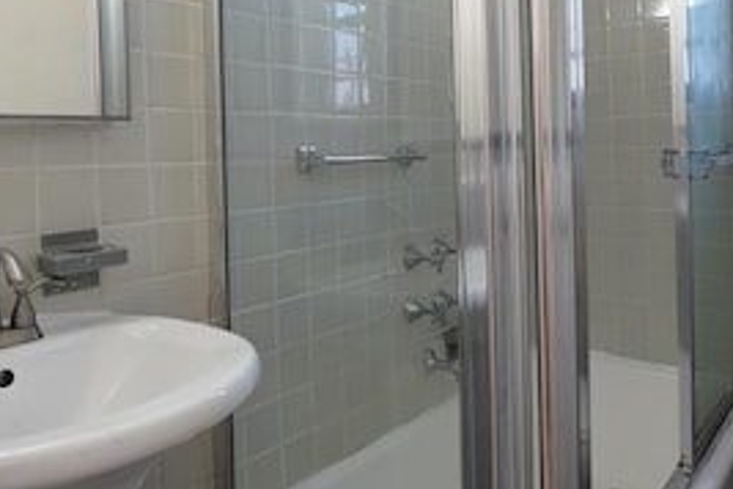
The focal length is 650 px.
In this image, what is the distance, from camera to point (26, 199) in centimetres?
100

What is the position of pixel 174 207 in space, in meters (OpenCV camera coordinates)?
(-0.38, -0.08, 1.23)

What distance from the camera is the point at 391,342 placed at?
1497mm

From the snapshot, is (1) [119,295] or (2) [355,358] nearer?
(1) [119,295]

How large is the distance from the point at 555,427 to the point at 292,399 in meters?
0.65

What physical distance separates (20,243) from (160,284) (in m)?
0.28

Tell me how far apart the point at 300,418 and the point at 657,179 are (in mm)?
1184

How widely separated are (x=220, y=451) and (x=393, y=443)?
39cm

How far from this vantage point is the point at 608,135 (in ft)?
6.30

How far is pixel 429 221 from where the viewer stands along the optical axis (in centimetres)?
124

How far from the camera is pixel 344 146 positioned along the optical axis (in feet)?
4.55

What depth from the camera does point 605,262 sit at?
194 cm

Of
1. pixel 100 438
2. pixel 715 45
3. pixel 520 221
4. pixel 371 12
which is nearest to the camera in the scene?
pixel 100 438

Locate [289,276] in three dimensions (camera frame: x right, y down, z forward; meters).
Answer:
(-0.17, 0.05, 1.39)

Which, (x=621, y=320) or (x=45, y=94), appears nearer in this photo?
(x=45, y=94)

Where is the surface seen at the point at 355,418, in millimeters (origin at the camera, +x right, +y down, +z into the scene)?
(-37, 376, 1533)

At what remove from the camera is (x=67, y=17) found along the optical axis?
3.30 feet

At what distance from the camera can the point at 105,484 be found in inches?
29.7

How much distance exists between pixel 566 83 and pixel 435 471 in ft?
2.49

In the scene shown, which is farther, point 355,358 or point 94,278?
point 355,358

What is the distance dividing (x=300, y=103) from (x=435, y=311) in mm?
512

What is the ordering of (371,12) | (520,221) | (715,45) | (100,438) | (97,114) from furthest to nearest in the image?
(715,45), (371,12), (97,114), (520,221), (100,438)

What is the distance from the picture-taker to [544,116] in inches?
34.3
